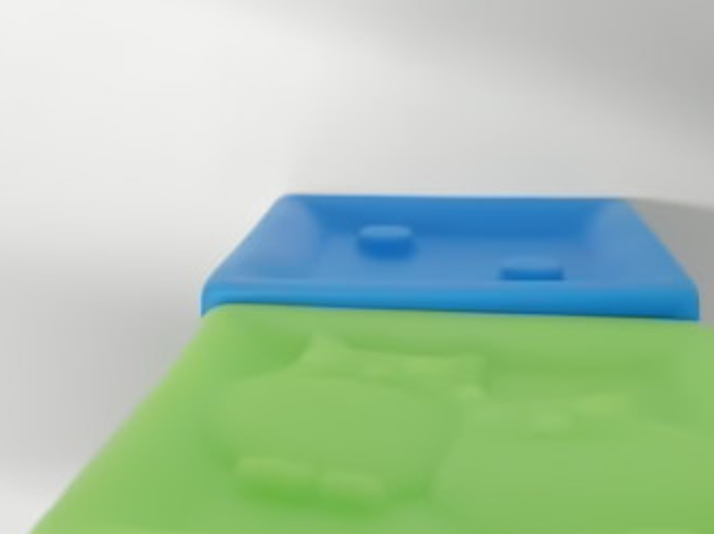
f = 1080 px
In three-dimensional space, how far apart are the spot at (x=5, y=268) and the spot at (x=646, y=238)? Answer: 9.8 cm.
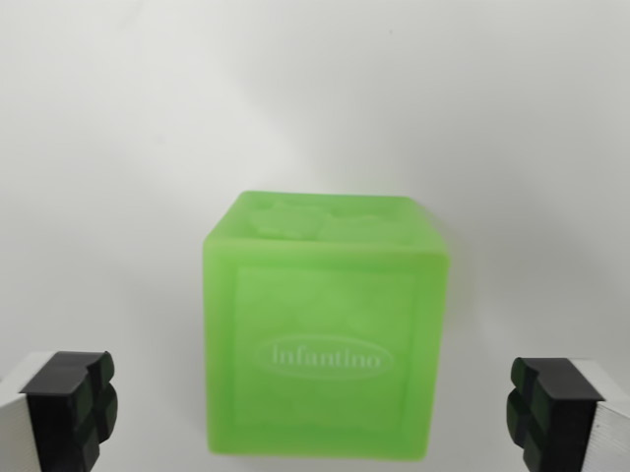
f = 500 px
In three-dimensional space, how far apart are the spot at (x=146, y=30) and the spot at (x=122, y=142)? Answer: 3.3 cm.
